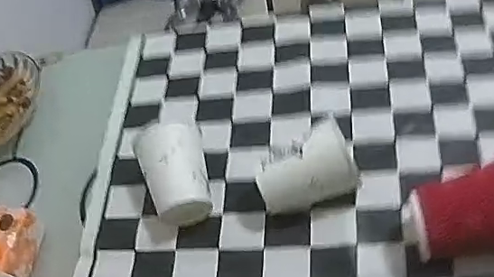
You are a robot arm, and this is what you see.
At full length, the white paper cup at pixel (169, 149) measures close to 10.7cm.
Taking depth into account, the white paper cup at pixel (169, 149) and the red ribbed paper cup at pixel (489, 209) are 31.1cm apart.
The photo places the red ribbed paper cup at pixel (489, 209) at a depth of 43.7cm.
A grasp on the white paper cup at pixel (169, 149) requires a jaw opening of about 6.3cm.
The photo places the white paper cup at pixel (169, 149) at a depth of 55.3cm.
